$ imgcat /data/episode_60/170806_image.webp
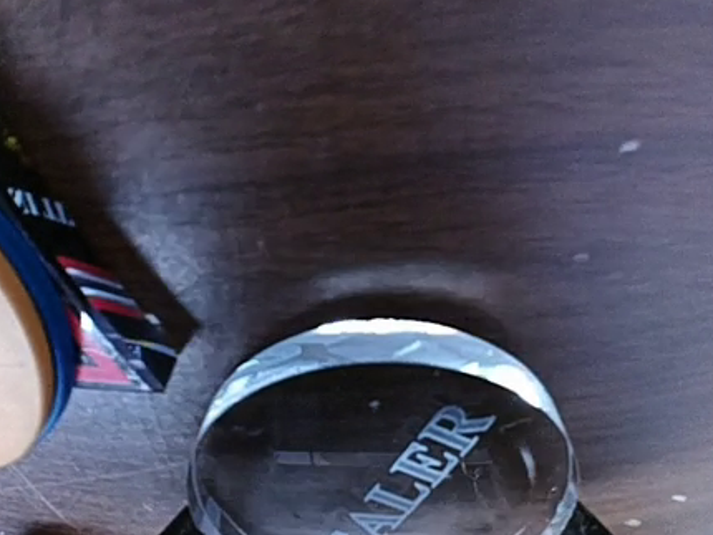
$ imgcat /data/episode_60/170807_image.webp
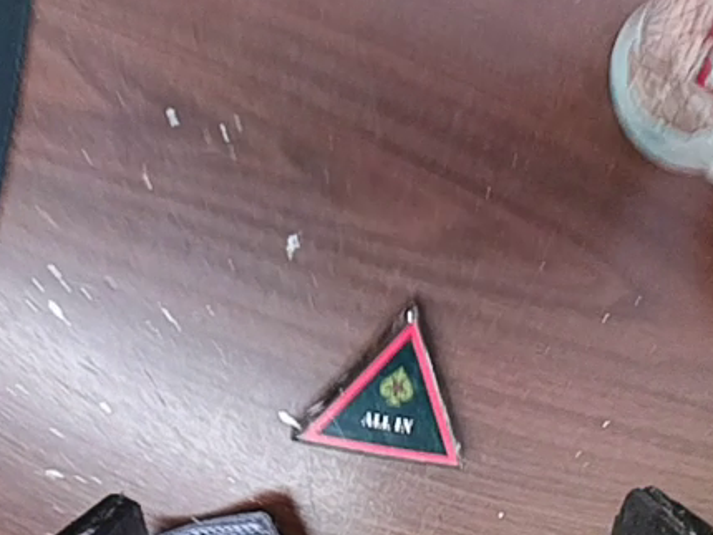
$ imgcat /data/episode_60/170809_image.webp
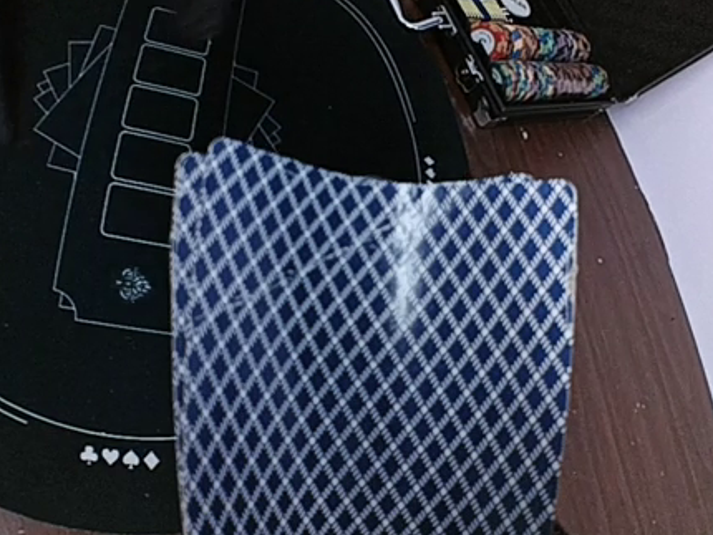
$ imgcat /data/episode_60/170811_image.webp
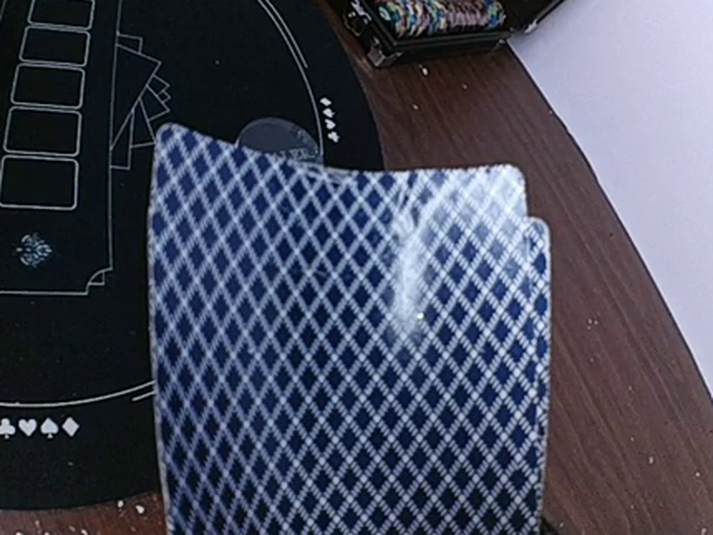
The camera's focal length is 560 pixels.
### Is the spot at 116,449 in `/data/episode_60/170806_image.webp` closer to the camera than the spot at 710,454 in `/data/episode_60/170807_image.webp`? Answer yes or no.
yes

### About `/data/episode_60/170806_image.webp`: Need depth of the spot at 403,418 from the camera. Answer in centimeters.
7.3 centimeters

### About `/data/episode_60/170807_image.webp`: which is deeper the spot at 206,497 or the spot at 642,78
the spot at 206,497

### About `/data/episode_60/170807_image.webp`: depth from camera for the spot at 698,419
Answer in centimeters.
22.6 centimeters

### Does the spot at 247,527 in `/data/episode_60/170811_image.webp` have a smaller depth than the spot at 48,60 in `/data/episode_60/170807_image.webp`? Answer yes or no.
yes

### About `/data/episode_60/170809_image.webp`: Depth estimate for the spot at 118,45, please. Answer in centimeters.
32.6 centimeters

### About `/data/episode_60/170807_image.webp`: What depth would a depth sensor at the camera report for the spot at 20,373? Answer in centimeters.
20.9 centimeters

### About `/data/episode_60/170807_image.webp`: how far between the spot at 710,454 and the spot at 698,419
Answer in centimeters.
2.3 centimeters

